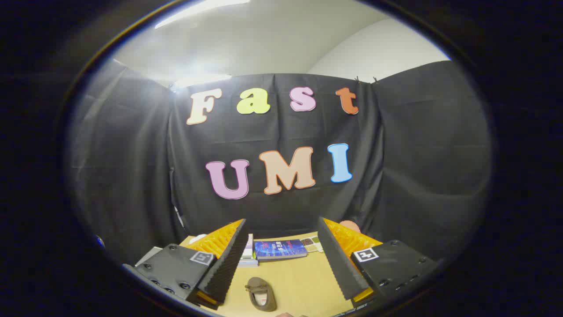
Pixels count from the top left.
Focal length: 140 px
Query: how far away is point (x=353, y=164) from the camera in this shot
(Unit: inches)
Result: It's 42.7 inches away.
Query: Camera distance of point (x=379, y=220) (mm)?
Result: It's about 1089 millimeters away.
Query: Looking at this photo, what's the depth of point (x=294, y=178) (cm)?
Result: Approximately 102.2 centimeters.
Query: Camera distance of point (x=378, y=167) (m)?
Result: About 1.114 meters.
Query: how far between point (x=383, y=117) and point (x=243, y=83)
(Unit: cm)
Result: I get 129.4 centimeters.
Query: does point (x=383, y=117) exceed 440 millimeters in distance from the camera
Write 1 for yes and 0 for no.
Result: 1
